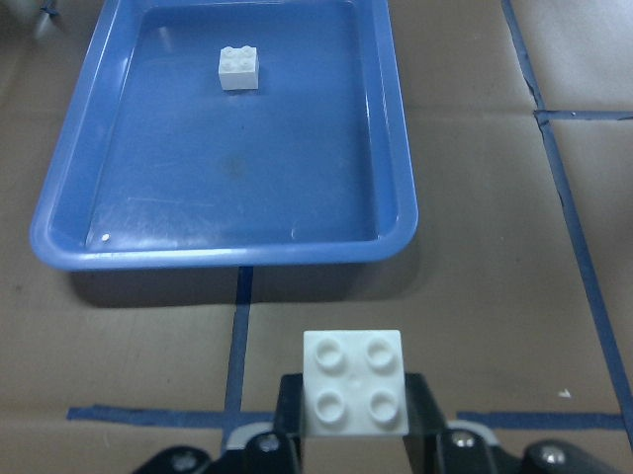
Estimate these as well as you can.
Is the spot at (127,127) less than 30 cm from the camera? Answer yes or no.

No.

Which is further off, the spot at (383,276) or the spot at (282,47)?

spot at (282,47)

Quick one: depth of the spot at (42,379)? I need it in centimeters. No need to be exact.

29

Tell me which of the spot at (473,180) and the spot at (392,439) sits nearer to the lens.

spot at (392,439)

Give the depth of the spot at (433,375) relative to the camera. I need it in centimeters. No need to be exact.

29

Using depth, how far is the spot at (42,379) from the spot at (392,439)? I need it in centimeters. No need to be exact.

22

